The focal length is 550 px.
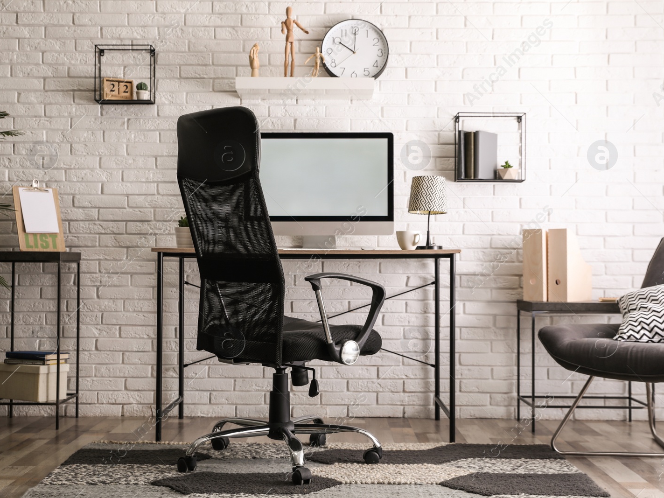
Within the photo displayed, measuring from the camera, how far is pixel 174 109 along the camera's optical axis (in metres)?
2.75

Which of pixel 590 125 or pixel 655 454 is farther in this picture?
pixel 590 125

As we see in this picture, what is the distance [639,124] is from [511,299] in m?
1.09

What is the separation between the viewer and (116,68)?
276 cm

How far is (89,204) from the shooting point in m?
2.74

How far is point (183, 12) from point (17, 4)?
2.75 ft

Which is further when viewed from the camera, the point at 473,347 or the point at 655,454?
the point at 473,347

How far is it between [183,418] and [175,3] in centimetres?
206

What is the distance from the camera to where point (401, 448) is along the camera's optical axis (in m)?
2.16

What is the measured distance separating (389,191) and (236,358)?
1.15 metres

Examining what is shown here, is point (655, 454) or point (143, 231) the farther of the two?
point (143, 231)

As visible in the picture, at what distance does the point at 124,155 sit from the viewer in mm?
2749

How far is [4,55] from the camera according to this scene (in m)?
2.74

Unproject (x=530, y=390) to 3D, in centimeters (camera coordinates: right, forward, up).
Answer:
(98, 274, -70)

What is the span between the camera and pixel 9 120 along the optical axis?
2.73 metres

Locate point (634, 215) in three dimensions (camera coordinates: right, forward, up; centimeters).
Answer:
(151, 276, 17)

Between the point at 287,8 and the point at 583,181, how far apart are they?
1.70 m

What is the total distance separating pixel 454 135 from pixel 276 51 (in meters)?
0.99

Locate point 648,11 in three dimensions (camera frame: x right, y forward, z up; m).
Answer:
(1.58, 2.77, 1.19)

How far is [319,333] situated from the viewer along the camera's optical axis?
1.77 meters

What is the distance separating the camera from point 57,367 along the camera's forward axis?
8.18 ft
